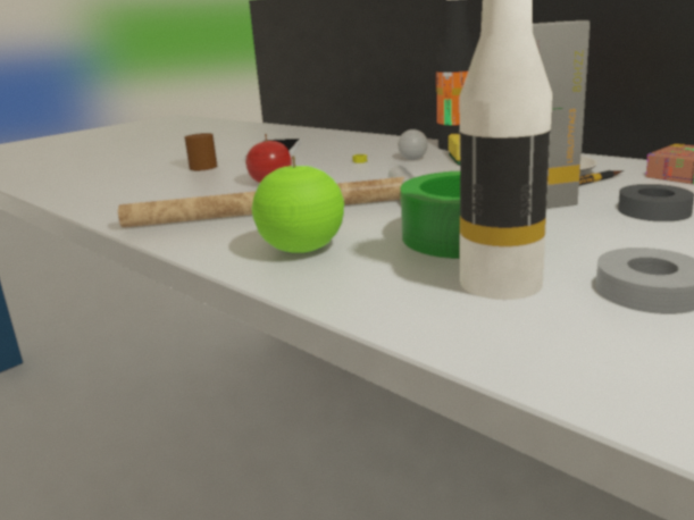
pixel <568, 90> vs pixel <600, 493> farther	Pixel <600, 493>.
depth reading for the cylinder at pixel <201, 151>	0.85 m.
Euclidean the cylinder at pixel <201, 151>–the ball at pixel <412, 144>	0.31 m.
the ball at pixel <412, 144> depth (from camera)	0.81 m.
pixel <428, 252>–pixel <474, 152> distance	0.13 m.
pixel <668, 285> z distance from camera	0.37 m.
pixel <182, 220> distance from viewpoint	0.63 m.
